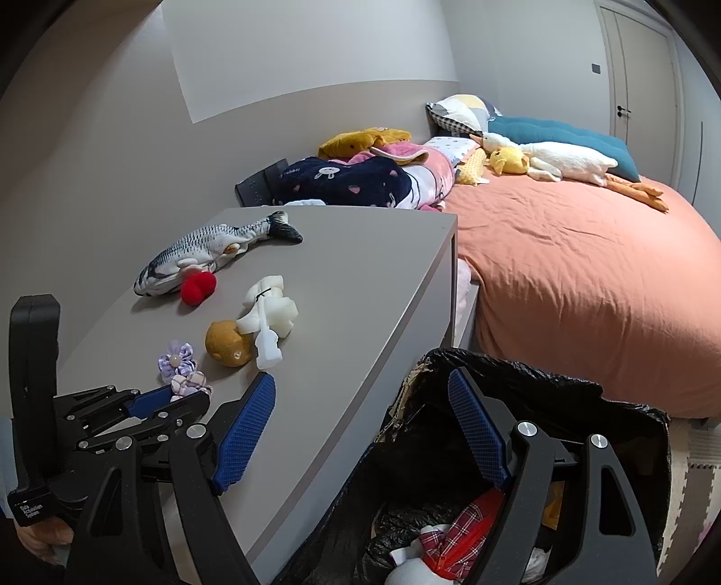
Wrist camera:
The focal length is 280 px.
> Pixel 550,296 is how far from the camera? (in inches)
23.0 inches.
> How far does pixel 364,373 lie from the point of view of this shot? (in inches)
7.1 inches.
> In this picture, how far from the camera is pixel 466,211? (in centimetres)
87.3 centimetres.
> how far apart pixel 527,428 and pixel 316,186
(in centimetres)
53.9 centimetres.
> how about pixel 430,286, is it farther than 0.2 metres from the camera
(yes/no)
Yes.
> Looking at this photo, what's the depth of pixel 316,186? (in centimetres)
51.3 centimetres.
